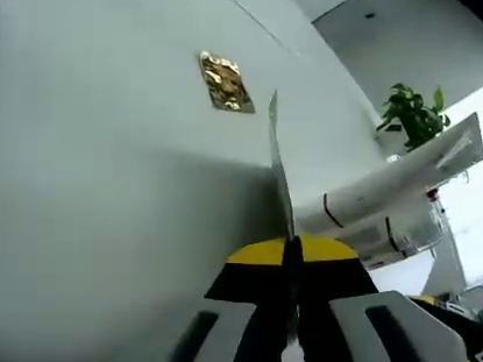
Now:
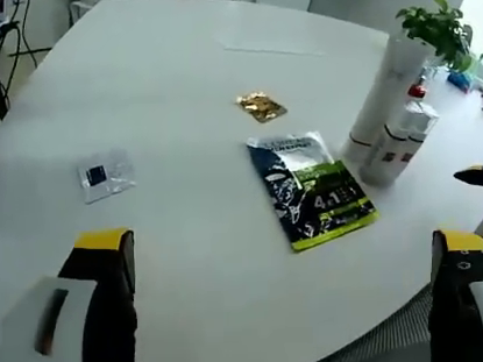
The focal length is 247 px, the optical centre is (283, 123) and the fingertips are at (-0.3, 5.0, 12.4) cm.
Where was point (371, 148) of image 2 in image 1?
[343, 233]
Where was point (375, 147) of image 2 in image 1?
[351, 236]
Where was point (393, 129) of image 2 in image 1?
[397, 234]
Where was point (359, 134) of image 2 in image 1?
[339, 207]
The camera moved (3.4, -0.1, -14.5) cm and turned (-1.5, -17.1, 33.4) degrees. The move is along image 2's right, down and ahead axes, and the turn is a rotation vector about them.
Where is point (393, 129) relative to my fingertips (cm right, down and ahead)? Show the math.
In image 1: (397, 234)
Lens distortion: too large to triangulate
Estimated depth ≈ 27.1 cm
Right of the camera ≈ 13.0 cm
Down from the camera ≈ 0.8 cm
From the fingertips = (right, down, depth) - fingertips = (13.0, 0.8, 27.1) - (-0.3, 5.0, 12.4) = (13.3, -4.2, 14.7) cm
Between the fingers? no
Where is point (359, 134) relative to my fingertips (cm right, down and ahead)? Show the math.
In image 1: (339, 207)
Lens distortion: small
Corrected for the turn = (339, 207) rotated by (1.5, 17.1, -33.4) degrees = (463, 138)
Disparity in x = 463 - 359 = 104 px
Pixels from centre = 463 - 283 = 180 px
Depth = (focal length * move right - pixels from centre * move ahead) / disparity = (247 * 3.4 - 180 * (-14.5)) / 104 = (839.8 - (-2610)) / 104 = 3449.8 / 104 = 33.2 cm
Right of the camera ≈ 10.5 cm
Down from the camera ≈ 1.5 cm
From the fingertips = (right, down, depth) - fingertips = (10.5, 1.5, 33.2) - (-0.3, 5.0, 12.4) = (10.8, -3.5, 20.8) cm
Between the fingers? no
